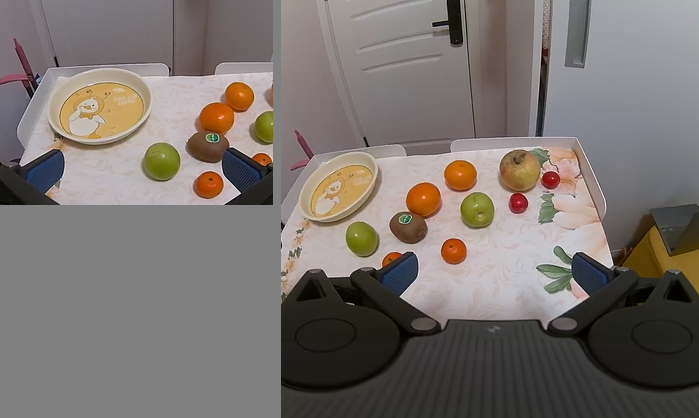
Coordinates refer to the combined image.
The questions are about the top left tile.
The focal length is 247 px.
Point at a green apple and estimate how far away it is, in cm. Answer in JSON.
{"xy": [161, 161], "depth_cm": 33.7}
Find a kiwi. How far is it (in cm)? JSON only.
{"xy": [208, 146], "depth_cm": 36.0}
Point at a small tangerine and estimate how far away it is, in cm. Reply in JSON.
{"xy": [209, 184], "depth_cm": 31.7}
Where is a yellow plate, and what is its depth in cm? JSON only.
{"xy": [54, 104], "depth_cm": 45.9}
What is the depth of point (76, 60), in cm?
155.1
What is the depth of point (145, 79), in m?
0.540
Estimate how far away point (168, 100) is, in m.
0.492
